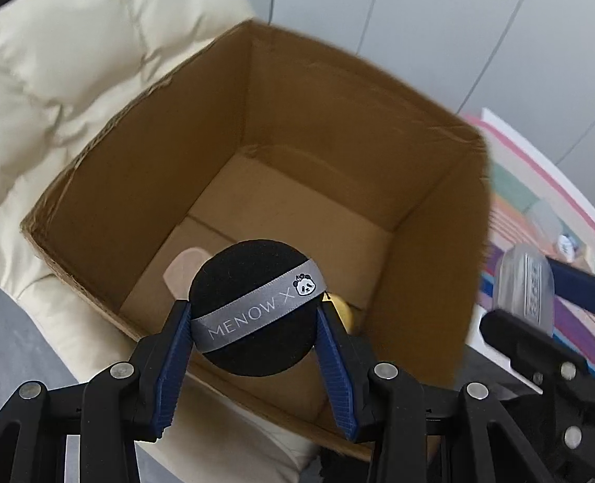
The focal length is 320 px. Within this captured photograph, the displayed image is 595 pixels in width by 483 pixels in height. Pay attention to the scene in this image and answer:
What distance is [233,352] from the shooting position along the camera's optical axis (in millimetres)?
109

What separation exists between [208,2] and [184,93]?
192mm

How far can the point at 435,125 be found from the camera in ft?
0.949

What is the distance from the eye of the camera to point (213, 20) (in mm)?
337

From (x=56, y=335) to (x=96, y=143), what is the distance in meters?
0.175

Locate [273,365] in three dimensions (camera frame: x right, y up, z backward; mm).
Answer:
(-8, -47, -115)

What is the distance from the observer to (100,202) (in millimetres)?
209

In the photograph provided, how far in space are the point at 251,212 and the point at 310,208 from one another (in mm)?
81

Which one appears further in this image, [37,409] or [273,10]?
[273,10]

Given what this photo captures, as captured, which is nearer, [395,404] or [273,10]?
[395,404]

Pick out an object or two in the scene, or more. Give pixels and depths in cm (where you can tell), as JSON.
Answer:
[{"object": "round black powder puff", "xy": [253, 283], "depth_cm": 11.5}, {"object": "open cardboard box", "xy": [359, 96], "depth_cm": 30.9}, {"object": "case", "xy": [526, 288]}]

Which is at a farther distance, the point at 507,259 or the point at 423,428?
the point at 507,259

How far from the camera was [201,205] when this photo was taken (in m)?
0.403

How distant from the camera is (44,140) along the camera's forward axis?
253 mm

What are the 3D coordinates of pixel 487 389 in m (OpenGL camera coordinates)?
(0.055, -0.041, -0.071)

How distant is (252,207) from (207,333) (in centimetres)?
32.4

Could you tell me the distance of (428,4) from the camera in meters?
0.814

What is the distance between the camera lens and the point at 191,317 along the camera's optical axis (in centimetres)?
10.9
